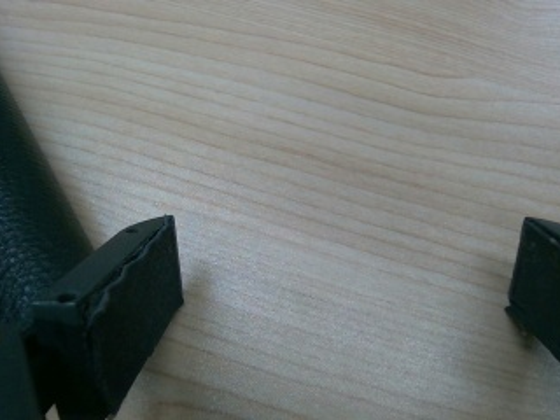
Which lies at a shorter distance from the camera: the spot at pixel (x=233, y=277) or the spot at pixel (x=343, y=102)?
spot at pixel (x=233, y=277)
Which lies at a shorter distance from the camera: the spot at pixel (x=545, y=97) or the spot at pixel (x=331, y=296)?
spot at pixel (x=331, y=296)
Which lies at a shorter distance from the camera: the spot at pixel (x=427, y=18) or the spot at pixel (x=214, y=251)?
spot at pixel (x=214, y=251)
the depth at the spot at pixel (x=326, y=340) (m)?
0.092
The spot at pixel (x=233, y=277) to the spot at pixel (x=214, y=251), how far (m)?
0.009
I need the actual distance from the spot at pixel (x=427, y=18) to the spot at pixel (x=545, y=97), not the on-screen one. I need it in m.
0.054
